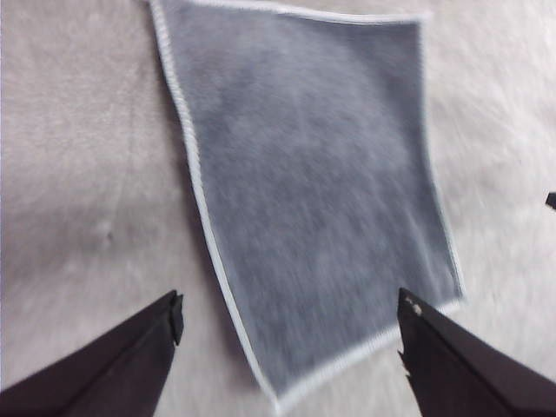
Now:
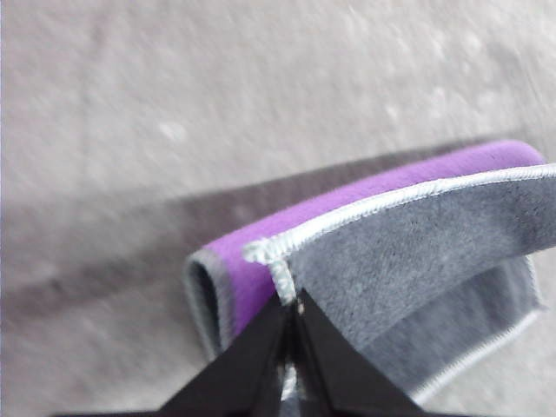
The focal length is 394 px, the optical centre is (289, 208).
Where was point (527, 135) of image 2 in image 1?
[451, 167]
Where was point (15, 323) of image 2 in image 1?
[82, 257]
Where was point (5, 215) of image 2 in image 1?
[80, 186]
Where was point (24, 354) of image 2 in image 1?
[87, 278]
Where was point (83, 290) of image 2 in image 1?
[127, 241]
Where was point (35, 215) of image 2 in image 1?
[99, 188]
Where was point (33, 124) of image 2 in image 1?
[100, 129]
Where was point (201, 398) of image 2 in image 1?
on the gripper
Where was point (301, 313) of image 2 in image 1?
on the gripper
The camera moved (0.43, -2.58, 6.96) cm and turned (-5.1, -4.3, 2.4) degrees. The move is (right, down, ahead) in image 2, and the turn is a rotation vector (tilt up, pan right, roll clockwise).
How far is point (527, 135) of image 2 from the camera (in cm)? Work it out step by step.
Same point in image 1: (451, 167)
Lens distortion: small
With the camera's turn undone = (451, 167) rotated by (5.1, 4.3, -2.4) degrees = (487, 121)
Parallax in x = 487 − 527 = -40 px
Pixels from centre = 487 − 289 = 198 px
Depth = (focal length × move right − pixels from centre × move ahead) / parallax = (394 × 0.43 − 198 × 6.96) / (-40) = (169.42 − 1378.08) / (-40) = -1208.66 / (-40) = 30.2 cm
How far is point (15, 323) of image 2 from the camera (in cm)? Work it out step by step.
Same point in image 1: (82, 257)
Lens distortion: small
With the camera's turn undone = (82, 257) rotated by (5.1, 4.3, -2.4) degrees = (121, 228)
Parallax in x = 121 − 15 = 106 px
Pixels from centre = 121 − 289 = -168 px
Depth = (focal length × move right − pixels from centre × move ahead) / parallax = (394 × 0.43 − (-168) × 6.96) / 106 = (169.42 − (-1169.28)) / 106 = 1338.7 / 106 = 12.6 cm
